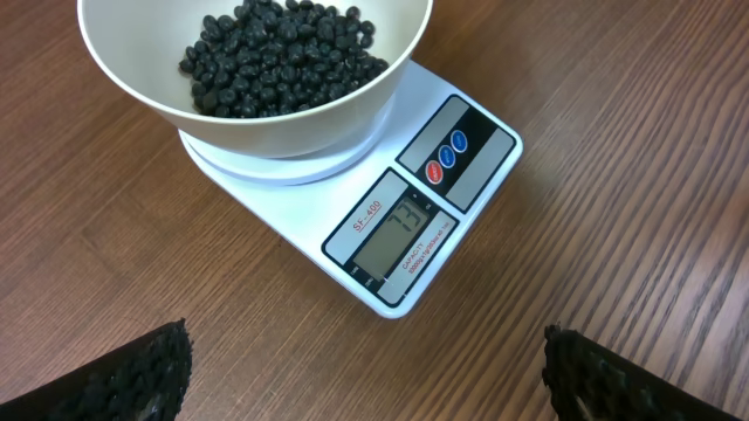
Operator question: how far should I jog the arm left/right and up/down to center on the white bowl seen at 138,33 (m)? Format: JSON Count right and down as positive. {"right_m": -0.130, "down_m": -0.069}
How far off are the gripper fingertips from the white scale seen at 372,202 (m)? Format: JSON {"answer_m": 0.140}
What's the forward offset of the white bowl seen at 138,33 from the fingertips along the tool axis (m)? Format: JSON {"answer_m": 0.158}
